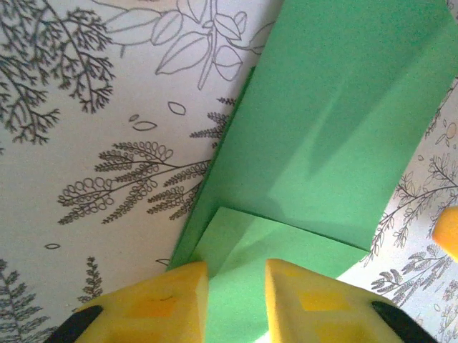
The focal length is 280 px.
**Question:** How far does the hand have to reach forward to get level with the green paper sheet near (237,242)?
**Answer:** It's 6 mm.

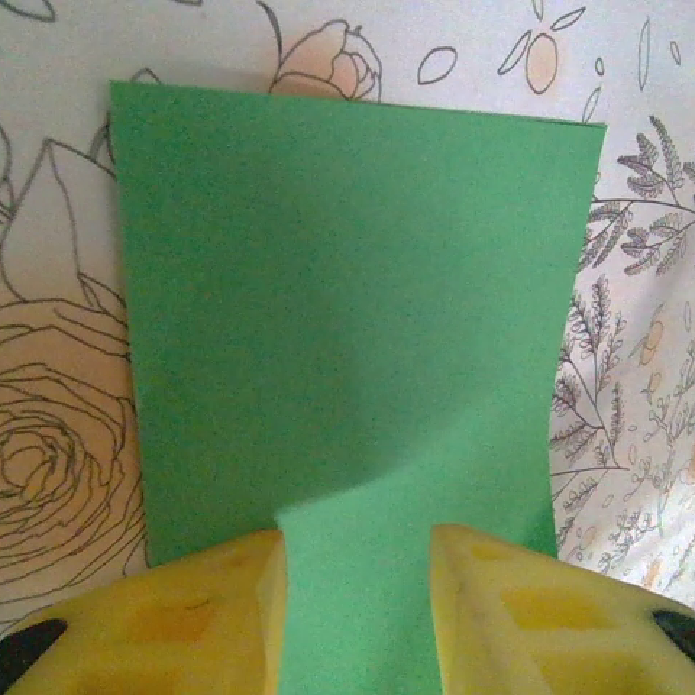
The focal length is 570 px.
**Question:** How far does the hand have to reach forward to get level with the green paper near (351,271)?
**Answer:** It's 9 mm.

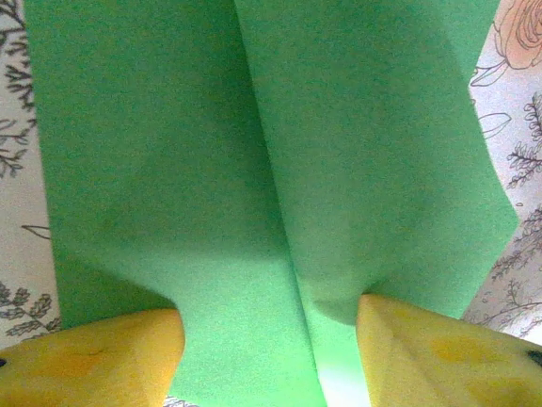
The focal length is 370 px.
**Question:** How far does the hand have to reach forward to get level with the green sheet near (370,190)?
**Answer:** It's 15 mm.

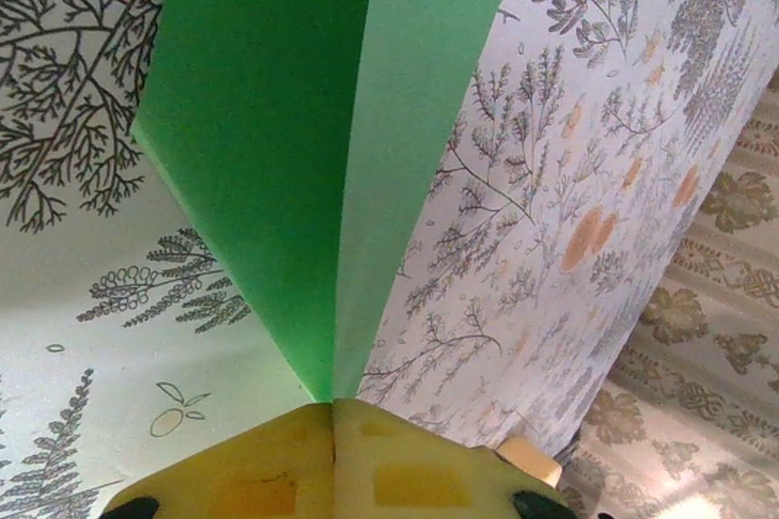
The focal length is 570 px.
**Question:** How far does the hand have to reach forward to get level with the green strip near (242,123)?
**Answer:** It's 24 mm.

